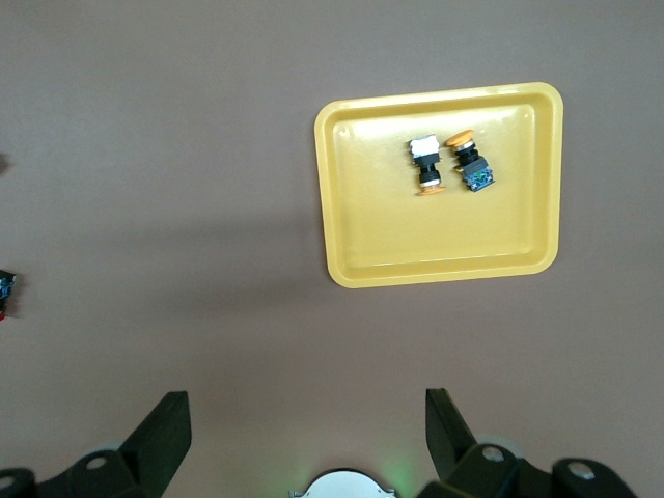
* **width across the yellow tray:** 0.333 m
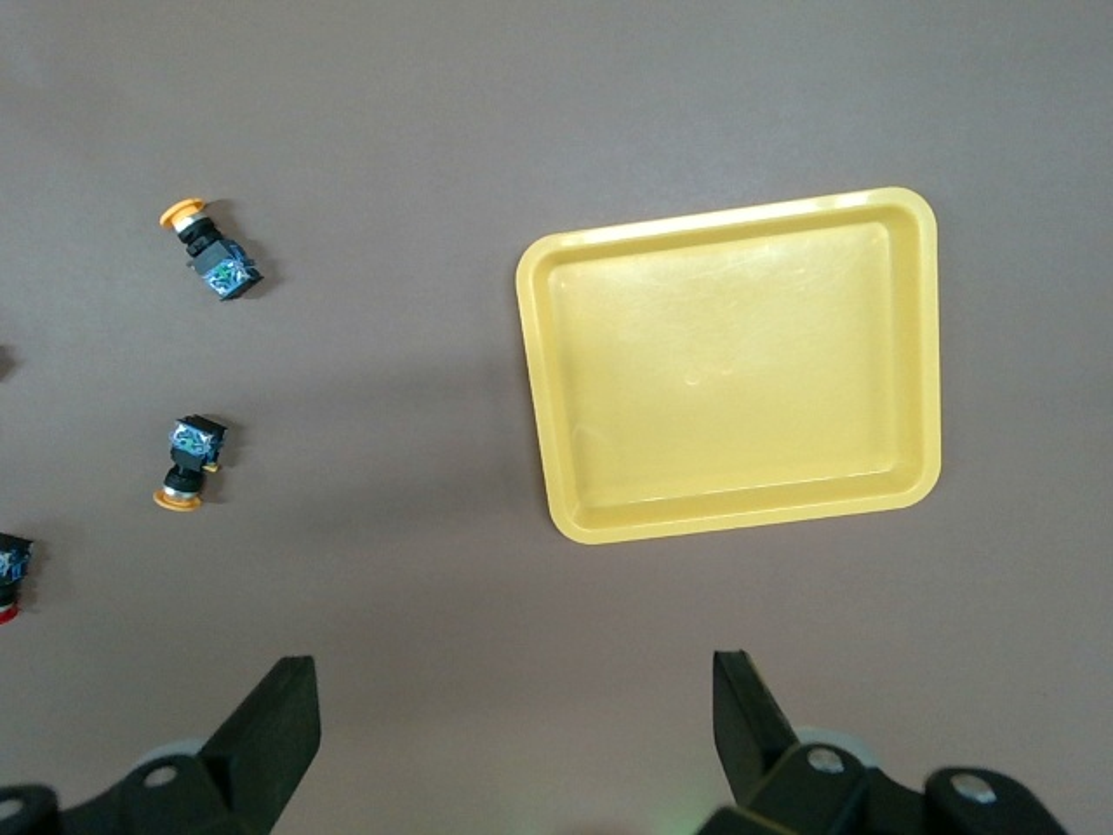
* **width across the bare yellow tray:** 0.332 m
